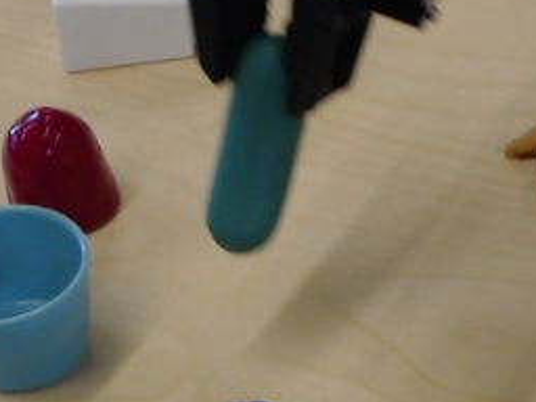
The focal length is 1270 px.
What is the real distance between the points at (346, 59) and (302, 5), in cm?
3.5
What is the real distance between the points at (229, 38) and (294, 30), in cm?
3.5
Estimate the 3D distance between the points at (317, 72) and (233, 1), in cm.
3.9
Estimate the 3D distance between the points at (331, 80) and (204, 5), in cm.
4.5
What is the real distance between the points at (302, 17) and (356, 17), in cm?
2.5
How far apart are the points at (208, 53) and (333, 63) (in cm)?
3.9
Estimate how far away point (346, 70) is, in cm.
39.7
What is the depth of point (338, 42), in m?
0.391
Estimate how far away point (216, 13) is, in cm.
38.5
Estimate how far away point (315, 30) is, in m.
0.366
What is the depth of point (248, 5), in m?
0.399
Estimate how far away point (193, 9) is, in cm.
38.7
